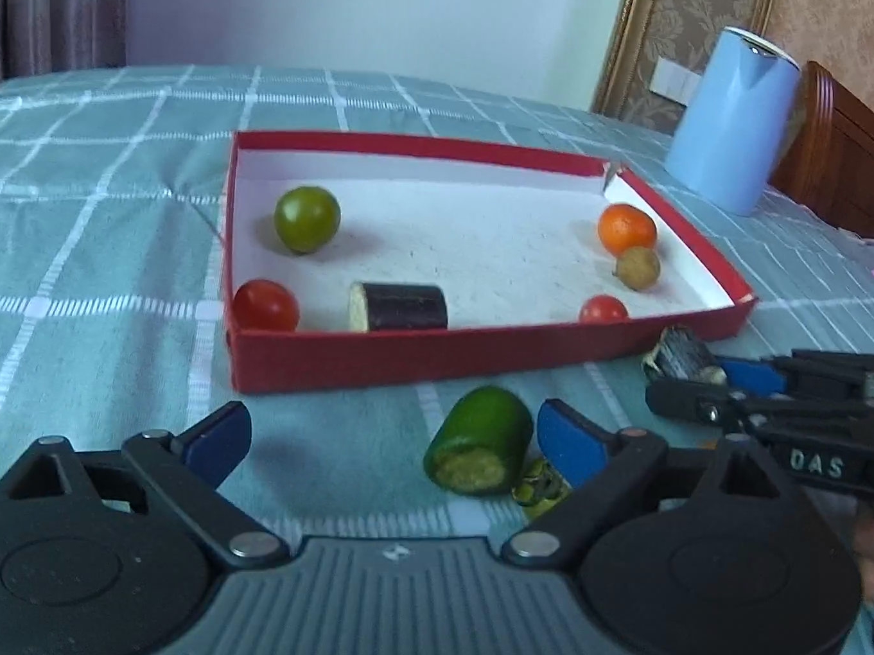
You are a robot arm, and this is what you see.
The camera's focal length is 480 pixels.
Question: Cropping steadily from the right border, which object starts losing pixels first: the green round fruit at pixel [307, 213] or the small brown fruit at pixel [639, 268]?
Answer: The small brown fruit.

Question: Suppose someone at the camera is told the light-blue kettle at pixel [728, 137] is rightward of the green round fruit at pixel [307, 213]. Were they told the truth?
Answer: Yes.

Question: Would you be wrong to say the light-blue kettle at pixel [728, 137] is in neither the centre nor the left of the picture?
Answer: No.

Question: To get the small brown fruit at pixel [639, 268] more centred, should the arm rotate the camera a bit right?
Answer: Yes.

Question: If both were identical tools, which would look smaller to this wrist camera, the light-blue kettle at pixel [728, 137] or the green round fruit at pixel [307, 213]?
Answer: The light-blue kettle.

